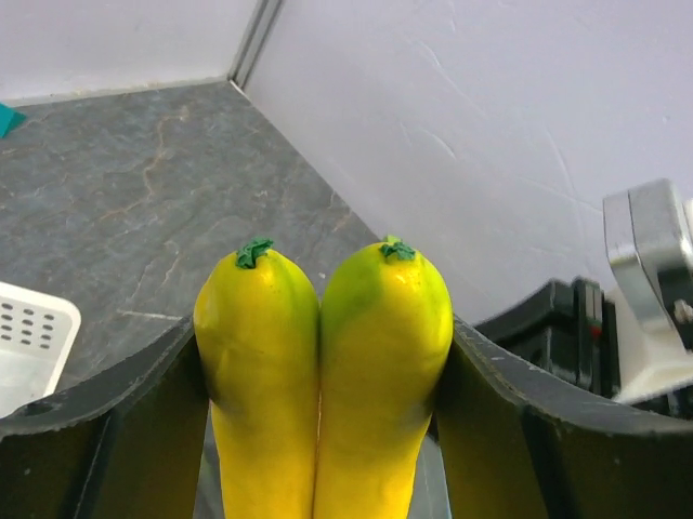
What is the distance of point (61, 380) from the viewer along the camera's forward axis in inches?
15.67

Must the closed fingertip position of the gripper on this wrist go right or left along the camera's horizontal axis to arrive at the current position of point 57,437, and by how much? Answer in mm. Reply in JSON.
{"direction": "left", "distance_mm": 30}

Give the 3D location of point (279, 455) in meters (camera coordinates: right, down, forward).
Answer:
(-0.016, 0.048, 0.114)

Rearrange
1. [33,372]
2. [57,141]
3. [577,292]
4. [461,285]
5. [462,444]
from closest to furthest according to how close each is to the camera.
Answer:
[462,444] < [577,292] < [33,372] < [57,141] < [461,285]

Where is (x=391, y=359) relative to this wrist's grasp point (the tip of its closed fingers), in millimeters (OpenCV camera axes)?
(16, 2, -49)

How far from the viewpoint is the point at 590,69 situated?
541 mm

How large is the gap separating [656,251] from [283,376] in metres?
0.128

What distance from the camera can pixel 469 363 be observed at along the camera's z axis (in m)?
0.102

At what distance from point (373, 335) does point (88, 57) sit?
2.153 ft

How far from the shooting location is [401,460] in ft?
0.384

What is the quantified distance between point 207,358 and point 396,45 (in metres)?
0.647

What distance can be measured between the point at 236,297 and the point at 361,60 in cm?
67.2

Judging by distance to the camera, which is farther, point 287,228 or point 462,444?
point 287,228

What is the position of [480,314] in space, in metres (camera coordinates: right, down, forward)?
(0.206, 0.085, 0.731)

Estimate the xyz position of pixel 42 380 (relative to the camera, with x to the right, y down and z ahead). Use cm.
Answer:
(-26.0, 10.3, 38.9)

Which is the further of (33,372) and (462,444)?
(33,372)

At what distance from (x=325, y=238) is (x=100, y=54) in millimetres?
384

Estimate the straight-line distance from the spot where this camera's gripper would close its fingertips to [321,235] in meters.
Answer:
0.533

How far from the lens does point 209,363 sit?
0.107m

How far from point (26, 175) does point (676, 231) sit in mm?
572

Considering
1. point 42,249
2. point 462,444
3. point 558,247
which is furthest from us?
point 558,247

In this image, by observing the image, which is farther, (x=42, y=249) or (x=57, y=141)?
(x=57, y=141)

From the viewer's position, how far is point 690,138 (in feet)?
1.684

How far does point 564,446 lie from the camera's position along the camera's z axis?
0.064 meters

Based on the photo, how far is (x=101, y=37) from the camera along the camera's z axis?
1.907ft

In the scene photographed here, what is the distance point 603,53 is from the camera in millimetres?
529

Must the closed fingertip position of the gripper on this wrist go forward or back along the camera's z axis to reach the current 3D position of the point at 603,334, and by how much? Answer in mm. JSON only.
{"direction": "forward", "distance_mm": 52}
